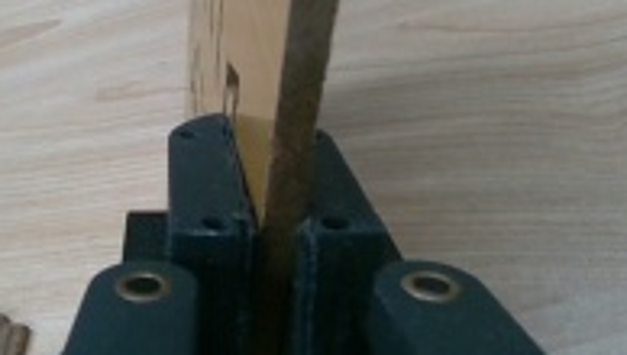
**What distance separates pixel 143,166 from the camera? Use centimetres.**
23.5 cm.

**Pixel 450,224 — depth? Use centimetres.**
18.9 cm.

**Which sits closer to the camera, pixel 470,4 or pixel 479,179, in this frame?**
Pixel 479,179.

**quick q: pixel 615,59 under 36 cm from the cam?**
Yes.

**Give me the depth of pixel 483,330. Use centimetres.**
7.2 cm.

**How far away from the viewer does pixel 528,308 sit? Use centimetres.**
17.2 cm.

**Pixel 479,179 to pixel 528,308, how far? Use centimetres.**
3.7 cm.

